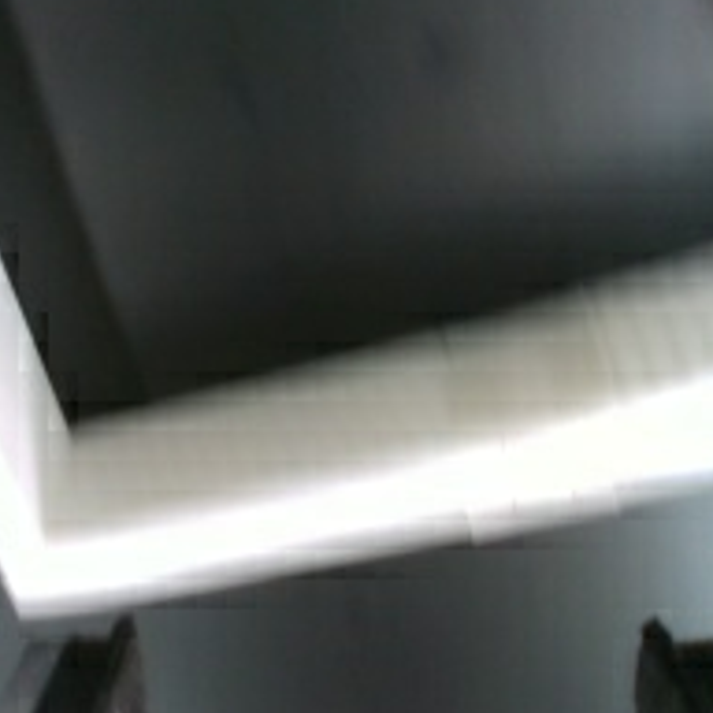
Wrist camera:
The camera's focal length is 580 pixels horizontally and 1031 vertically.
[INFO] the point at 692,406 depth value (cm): 19.4
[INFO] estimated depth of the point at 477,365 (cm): 21.1
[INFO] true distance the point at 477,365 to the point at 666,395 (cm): 6.1
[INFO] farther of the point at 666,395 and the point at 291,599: point at 291,599
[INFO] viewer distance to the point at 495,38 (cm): 17.9
